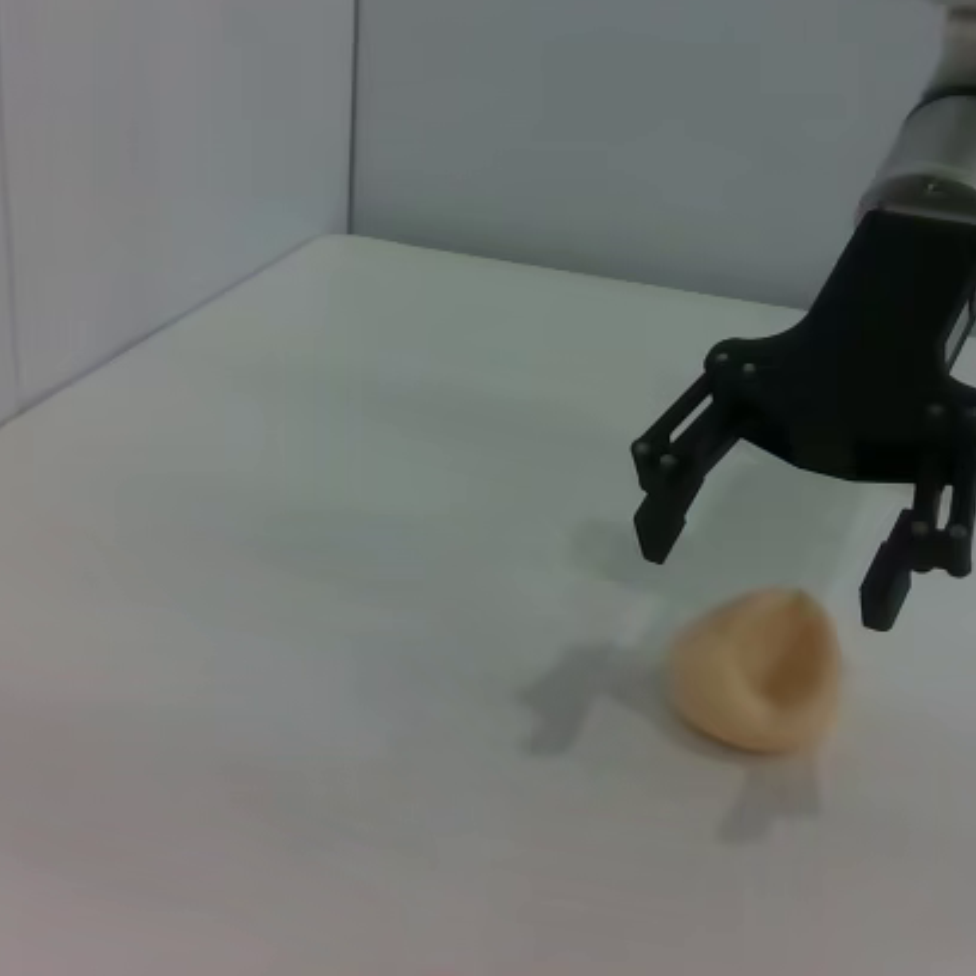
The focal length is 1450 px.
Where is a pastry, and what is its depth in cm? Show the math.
Position in the image: (752, 666)
Edge pixels: (665, 666), (837, 676)
Span in the image = √((837 - 665)² + (676 - 666)²) = 172 px
Real span ≈ 5.7 cm
Depth = focal length · real span / span in the image = 1450 · 5.7 / 172 = 48.1 cm
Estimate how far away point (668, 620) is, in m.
0.559
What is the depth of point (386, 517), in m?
0.609
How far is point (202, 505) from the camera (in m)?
0.603
